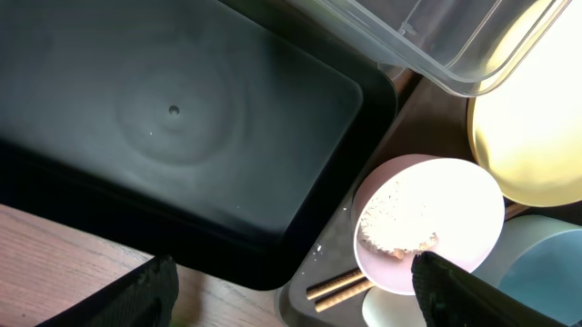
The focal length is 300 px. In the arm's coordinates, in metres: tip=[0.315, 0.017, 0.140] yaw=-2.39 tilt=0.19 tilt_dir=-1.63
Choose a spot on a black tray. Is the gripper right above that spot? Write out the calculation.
Black tray: pixel (196, 117)
Going straight down, the gripper lands at: (267, 146)
Error right in the picture ~ -0.053 m
Error up in the picture ~ 0.024 m
Picture right, in the arm's axes = (cos(yaw), sin(yaw)) = (cos(-2.39), sin(-2.39)) = (-0.731, -0.683)
Picture up, in the arm's axes = (-sin(yaw), cos(yaw)) = (0.683, -0.731)
Move = error right * picture right + error up * picture up = -0.053 * (-0.731, -0.683) + 0.024 * (0.683, -0.731) = (0.055, 0.019) m
New position = tip + move = (0.315, 0.017) + (0.055, 0.019) = (0.370, 0.036) m
Length of the move = sqrt(0.055**2 + 0.019**2) = 0.058 m
Lined up (within 0.02 m)? 0.058 >= 0.02, so no
